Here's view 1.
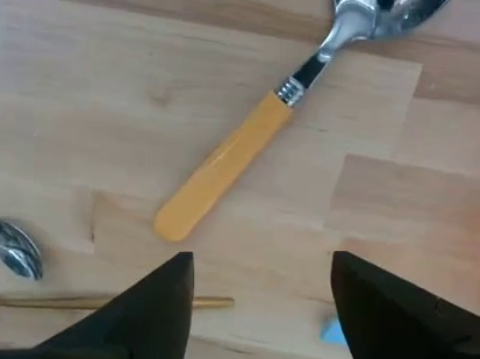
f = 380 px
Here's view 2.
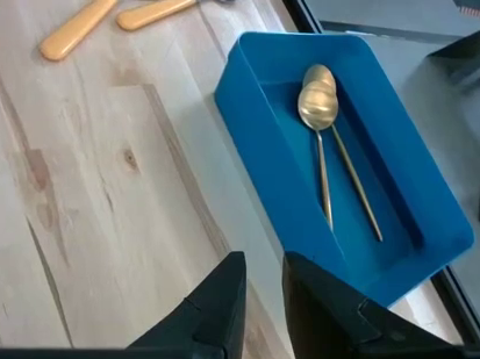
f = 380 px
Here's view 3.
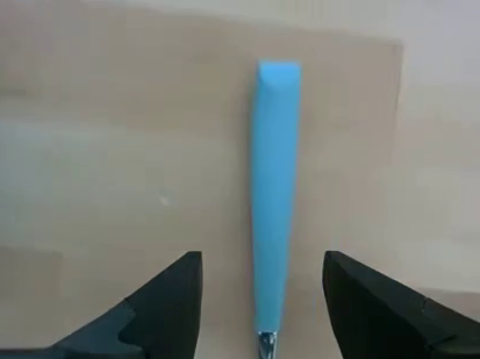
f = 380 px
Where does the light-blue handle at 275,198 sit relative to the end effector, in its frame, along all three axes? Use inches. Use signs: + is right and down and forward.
[0, -1, 1]
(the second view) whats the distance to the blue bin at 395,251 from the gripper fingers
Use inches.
13
